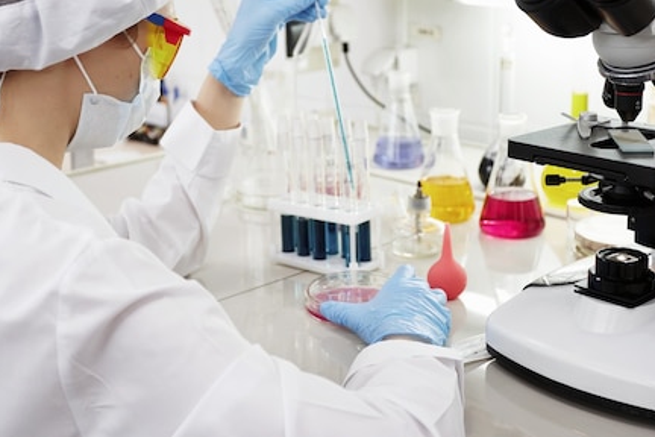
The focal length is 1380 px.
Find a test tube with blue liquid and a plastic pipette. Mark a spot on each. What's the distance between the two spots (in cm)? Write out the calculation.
Test tube with blue liquid: pixel (325, 198), depth ≈ 123.9 cm
Plastic pipette: pixel (329, 75), depth ≈ 122.0 cm
Offset across the image ≈ 10.9 cm
Depth offset = 123.9 - 122.0 = 1.9 cm
Total distance = √(offset across the image² + depth offset²) = √(10.9² + 1.9²) = 11.1 cm
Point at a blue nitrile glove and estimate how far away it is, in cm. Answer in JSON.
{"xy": [266, 18], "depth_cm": 124.7}
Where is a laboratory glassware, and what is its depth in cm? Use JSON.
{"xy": [510, 194], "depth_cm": 131.1}
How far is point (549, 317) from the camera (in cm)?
103.5
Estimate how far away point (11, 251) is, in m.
0.886
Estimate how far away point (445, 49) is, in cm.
158.1
